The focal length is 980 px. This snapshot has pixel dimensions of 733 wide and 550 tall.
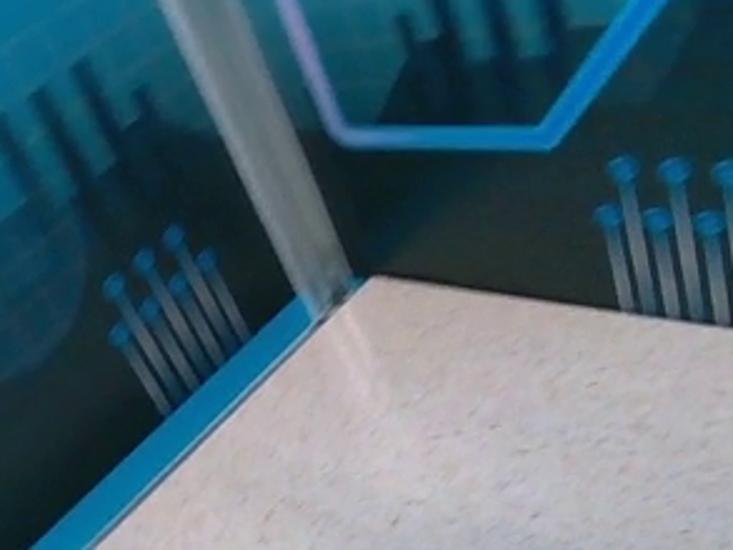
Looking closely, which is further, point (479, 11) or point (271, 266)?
point (271, 266)

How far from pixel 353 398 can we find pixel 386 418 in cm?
4.7

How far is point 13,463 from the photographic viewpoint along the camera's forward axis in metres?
0.78

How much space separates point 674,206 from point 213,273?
410 millimetres

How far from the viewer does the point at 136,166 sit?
32.90 inches

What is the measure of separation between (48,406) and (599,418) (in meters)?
0.44

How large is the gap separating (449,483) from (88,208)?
0.37 meters

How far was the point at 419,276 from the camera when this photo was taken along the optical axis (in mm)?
917

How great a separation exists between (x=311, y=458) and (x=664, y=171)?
325 millimetres

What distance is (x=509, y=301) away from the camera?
2.757 ft

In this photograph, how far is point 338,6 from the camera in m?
0.79

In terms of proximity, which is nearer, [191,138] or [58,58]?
[58,58]

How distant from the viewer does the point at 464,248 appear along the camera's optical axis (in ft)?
2.82

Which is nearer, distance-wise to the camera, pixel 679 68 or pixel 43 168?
pixel 679 68

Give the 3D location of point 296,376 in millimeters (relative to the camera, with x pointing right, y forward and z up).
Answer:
(-62, 856, -89)

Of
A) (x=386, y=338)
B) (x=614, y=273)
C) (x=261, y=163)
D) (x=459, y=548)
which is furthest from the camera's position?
(x=261, y=163)

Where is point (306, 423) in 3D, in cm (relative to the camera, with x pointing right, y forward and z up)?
(-4.9, 79.2, -12.1)

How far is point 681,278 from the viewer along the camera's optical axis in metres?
0.73

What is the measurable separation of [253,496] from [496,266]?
0.927ft

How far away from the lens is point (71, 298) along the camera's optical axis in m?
0.80

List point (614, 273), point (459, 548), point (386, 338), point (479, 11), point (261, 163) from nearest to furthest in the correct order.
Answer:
point (459, 548), point (479, 11), point (614, 273), point (386, 338), point (261, 163)

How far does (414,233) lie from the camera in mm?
887

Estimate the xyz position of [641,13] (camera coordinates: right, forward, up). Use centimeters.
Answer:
(16.5, 63.6, 15.7)
